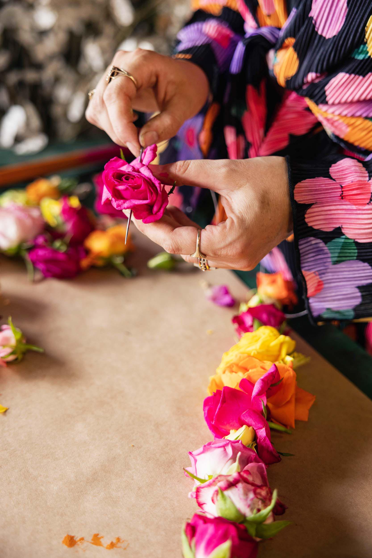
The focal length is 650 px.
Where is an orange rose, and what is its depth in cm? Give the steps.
Position in the image: (276, 403)
Edge pixels: (219, 367), (309, 408)
Size in the image = sqrt((309 - 219)**2 + (408 - 367)**2) = 99 px
Physical size ~ 5.0 cm
Distance from the camera = focal length * physical size / size in the image = 650 * 5.0 / 99 = 32.8 cm
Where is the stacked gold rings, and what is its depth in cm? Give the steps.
Position in the image: (200, 255)
Edge pixels: (198, 230), (204, 270)
Size in the image = sqrt((204 - 198)**2 + (270 - 230)**2) = 40 px
Physical size ~ 2.1 cm
Distance from the camera = focal length * physical size / size in the image = 650 * 2.1 / 40 = 34.1 cm
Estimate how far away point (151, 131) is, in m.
0.354
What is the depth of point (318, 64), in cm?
35.2
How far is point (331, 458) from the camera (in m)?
0.319
